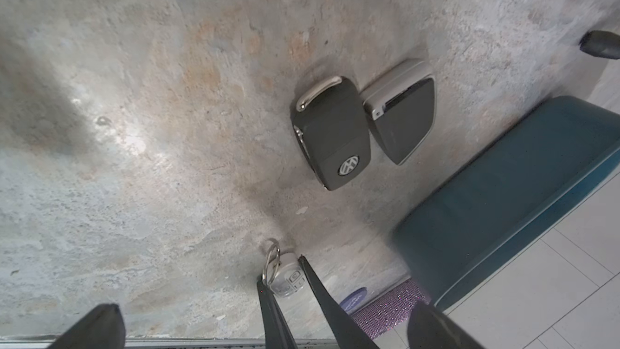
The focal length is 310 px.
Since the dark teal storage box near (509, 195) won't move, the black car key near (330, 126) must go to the right in the image to meet it.
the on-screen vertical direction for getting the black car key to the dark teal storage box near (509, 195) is down
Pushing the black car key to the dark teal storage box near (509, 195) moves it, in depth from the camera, farther
